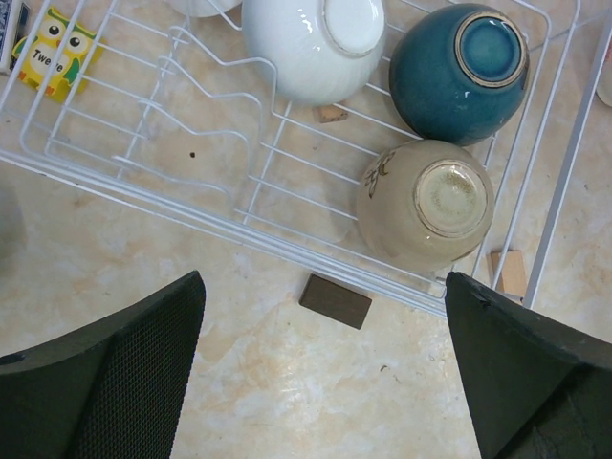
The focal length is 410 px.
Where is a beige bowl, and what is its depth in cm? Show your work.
Position in the image: (426, 198)
Edge pixels: (359, 227), (490, 184)
Size in pixels = √((490 - 359)² + (227 - 184)²) = 138 px
True size ≈ 10.8 cm
Depth = focal length · true size / size in pixels = 410 · 10.8 / 138 = 32.1 cm
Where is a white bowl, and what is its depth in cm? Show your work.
Position in the image: (319, 37)
Edge pixels: (248, 52), (382, 52)
Size in pixels = 382 - 248 = 134 px
True size ≈ 10.0 cm
Depth = focal length · true size / size in pixels = 410 · 10.0 / 134 = 30.6 cm
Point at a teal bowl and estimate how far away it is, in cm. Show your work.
Position in the image: (460, 57)
Edge pixels: (414, 28), (507, 121)
Size in pixels = √((507 - 414)² + (121 - 28)²) = 132 px
True size ≈ 11.1 cm
Depth = focal length · true size / size in pixels = 410 · 11.1 / 132 = 34.5 cm
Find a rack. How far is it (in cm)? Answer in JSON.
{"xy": [179, 139], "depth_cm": 37.3}
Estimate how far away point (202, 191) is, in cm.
37.2
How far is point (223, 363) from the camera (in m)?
0.37
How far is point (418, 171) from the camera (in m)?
0.31
